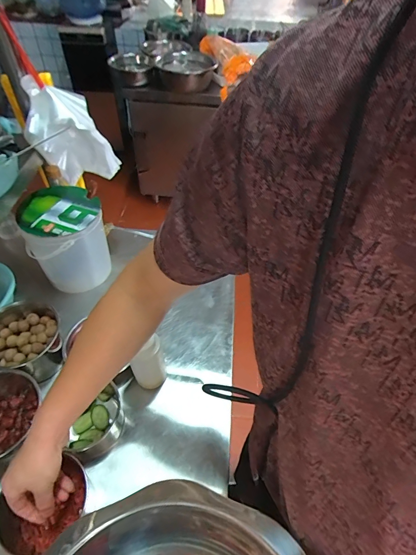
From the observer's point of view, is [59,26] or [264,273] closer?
[264,273]

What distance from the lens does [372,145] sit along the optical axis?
0.191m

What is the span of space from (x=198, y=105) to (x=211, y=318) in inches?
53.54

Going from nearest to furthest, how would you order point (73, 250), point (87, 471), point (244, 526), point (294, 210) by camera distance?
point (294, 210), point (244, 526), point (87, 471), point (73, 250)

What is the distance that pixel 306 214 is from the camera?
232 mm

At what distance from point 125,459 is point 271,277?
1.726ft

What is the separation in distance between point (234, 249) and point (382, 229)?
0.425ft

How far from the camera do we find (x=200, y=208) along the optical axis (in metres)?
0.294

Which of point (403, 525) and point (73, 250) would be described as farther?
point (73, 250)

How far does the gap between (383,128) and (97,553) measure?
1.689 feet

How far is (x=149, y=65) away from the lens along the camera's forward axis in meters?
1.609

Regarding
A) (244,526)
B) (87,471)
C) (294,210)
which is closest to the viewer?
(294,210)

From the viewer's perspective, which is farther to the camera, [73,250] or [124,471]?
[73,250]

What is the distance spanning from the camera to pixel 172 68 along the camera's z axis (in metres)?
1.633

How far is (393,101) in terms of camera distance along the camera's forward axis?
180mm

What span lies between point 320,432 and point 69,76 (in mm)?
2240

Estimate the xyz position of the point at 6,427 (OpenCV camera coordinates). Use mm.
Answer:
(-386, 288, 647)

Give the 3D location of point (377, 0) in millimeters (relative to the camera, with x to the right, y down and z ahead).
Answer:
(89, -145, 177)

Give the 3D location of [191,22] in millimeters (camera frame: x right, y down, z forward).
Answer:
(-100, -1502, 1994)

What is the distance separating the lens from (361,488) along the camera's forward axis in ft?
0.928

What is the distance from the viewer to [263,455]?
47.0 cm

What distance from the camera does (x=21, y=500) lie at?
49.6 cm

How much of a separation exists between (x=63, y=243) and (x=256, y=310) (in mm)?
547
